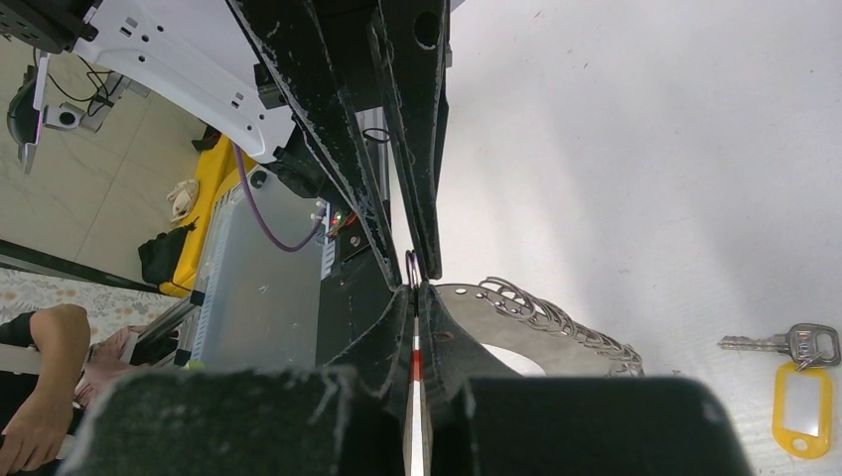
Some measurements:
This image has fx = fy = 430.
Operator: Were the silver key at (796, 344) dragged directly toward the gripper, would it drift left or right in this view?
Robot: left
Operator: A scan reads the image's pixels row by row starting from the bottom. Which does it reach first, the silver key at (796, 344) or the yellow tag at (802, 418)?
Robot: the yellow tag
